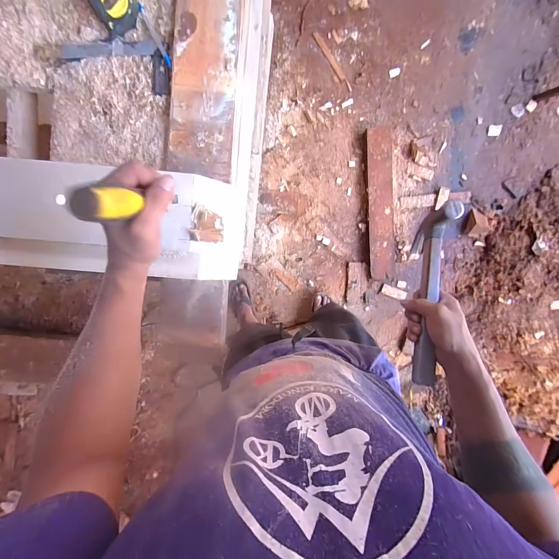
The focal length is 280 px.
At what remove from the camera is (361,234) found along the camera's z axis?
1.336 meters

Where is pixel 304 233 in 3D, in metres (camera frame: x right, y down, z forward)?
(0.120, -0.214, 1.337)

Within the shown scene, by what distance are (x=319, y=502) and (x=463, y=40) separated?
189.8cm

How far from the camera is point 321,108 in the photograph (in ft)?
4.330

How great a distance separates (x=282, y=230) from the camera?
1.327m

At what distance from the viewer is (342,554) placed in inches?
6.64

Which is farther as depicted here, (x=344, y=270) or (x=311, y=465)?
(x=344, y=270)

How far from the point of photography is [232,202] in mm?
536

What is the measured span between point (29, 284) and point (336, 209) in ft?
4.964

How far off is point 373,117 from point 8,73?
1294mm

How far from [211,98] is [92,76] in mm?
235

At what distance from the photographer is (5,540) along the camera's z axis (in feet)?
0.661

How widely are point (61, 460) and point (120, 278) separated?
0.176 m

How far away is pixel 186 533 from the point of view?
0.177 m

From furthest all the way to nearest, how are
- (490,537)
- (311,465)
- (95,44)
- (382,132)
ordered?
(382,132) > (95,44) > (311,465) > (490,537)

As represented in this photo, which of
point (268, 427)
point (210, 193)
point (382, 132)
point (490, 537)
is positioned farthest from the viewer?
point (382, 132)

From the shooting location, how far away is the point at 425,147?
1.340 metres

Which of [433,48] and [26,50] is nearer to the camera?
[26,50]

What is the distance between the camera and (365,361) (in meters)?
0.501

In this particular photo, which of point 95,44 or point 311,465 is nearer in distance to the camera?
point 311,465

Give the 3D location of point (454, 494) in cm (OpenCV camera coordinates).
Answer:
(12.5, 15.5, 20.5)

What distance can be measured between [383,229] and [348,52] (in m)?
0.850

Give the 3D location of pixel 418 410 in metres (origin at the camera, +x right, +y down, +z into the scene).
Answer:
(0.643, 0.605, 1.319)
